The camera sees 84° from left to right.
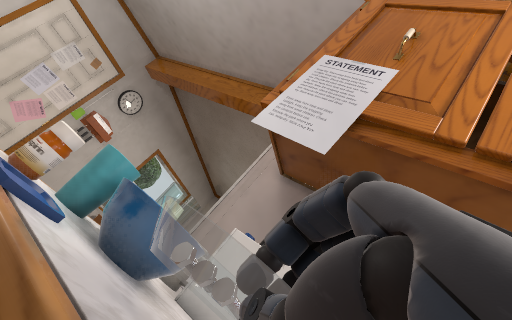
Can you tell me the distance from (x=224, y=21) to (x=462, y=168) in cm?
240.1

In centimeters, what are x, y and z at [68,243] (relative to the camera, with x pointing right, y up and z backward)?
(-15.7, -7.0, -23.9)

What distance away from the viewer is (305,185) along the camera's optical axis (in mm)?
898

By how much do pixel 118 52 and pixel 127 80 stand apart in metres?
0.35

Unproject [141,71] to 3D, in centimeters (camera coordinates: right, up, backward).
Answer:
(-152.6, 117.9, -379.0)

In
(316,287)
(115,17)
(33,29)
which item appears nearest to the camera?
(316,287)

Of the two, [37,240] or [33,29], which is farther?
[33,29]

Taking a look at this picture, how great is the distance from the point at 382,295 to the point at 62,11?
3.85 m

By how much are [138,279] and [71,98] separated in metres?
3.66

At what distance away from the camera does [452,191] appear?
1.770ft

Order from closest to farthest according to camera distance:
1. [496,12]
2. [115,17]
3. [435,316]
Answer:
[435,316]
[496,12]
[115,17]

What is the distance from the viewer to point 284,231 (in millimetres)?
139

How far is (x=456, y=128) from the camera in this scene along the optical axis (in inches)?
20.12

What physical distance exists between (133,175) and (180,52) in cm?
333.7

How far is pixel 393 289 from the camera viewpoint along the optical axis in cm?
6.1

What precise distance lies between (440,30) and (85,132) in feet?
12.41

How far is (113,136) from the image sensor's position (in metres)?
3.82

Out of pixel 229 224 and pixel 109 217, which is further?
pixel 229 224

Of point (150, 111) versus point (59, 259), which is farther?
point (150, 111)

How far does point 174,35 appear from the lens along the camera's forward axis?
10.472 feet

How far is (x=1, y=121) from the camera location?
2903 millimetres

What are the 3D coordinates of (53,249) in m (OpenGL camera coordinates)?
(-0.139, -0.061, -0.195)

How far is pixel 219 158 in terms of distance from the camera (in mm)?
4719
